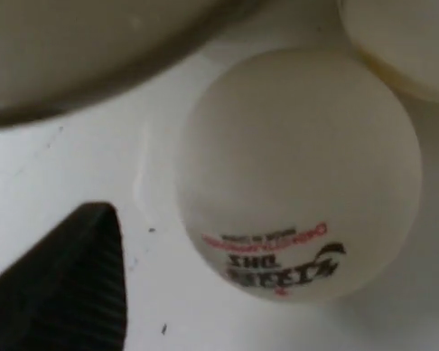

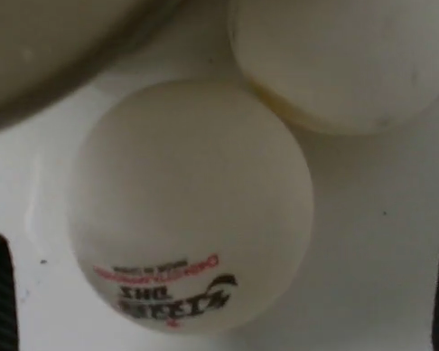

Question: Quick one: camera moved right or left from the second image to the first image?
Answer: left

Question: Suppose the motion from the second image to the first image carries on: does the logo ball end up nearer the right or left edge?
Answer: right

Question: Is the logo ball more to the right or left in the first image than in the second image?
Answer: right

